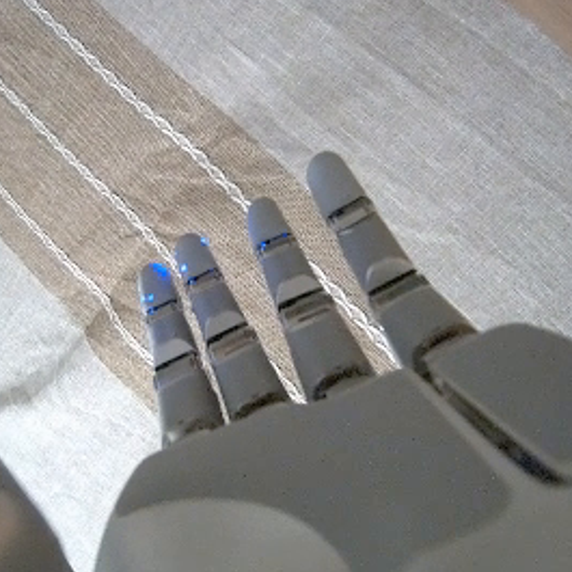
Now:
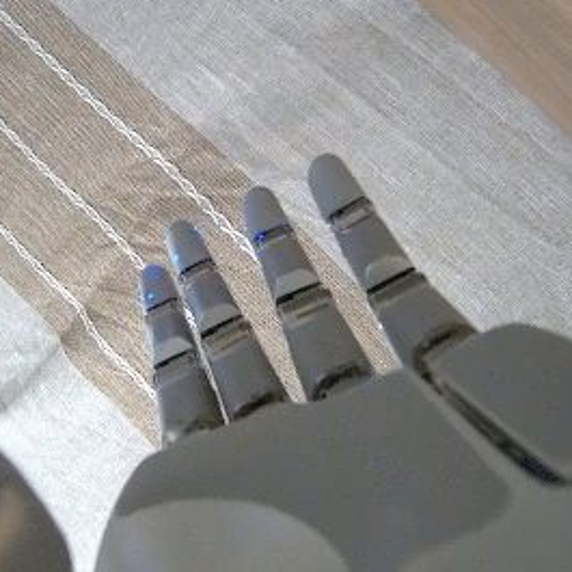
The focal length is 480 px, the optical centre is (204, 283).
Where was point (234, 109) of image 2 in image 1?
[266, 91]
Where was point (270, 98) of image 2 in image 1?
[305, 79]
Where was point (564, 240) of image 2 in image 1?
out of view
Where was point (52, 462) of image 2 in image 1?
[76, 456]
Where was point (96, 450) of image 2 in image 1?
[119, 444]
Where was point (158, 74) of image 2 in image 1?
[186, 56]
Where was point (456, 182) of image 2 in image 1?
[508, 166]
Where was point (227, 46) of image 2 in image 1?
[259, 25]
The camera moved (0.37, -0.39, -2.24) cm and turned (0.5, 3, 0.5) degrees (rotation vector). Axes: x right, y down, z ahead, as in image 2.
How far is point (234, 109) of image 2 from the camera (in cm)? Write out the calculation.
In image 1: (266, 91)
Lens distortion: small, but non-square pixels can throw off triangulation
Depth ~ 53.9 cm
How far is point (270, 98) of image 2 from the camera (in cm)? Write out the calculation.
In image 1: (305, 79)
Lens distortion: small, but non-square pixels can throw off triangulation
Depth ~ 52.3 cm
